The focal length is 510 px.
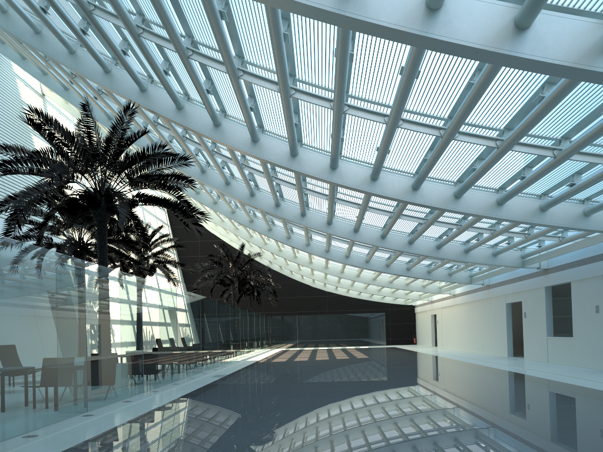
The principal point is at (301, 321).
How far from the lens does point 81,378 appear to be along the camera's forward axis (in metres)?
8.74

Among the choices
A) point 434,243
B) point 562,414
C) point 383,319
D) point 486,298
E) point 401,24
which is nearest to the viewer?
point 401,24

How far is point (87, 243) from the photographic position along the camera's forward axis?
18140 millimetres

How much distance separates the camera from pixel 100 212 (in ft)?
40.4

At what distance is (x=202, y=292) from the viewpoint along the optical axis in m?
43.0

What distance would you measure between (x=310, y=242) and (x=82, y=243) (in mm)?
9985

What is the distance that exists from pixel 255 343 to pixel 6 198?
2042 centimetres

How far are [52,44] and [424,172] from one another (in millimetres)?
9134

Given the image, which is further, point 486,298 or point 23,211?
point 486,298

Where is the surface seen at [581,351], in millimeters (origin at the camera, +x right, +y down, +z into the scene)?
(8383, 904, 15370)

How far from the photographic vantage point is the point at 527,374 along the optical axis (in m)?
14.1

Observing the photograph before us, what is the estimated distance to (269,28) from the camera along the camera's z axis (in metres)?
6.84

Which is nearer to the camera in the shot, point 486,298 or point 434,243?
point 434,243

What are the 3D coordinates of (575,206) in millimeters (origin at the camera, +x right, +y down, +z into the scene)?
(6111, -2570, 11446)

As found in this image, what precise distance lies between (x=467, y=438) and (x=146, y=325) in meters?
8.25

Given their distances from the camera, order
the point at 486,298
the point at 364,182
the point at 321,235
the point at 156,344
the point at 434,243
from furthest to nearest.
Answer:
the point at 486,298, the point at 321,235, the point at 434,243, the point at 156,344, the point at 364,182

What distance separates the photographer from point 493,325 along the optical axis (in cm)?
2312

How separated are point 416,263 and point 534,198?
395 inches

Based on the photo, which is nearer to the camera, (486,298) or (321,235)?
(321,235)

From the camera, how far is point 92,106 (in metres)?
18.2

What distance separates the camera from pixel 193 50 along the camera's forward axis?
8.82 meters

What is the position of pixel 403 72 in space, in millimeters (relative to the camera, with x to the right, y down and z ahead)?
(1385, -3382, 6958)

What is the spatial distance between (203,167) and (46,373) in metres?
11.6
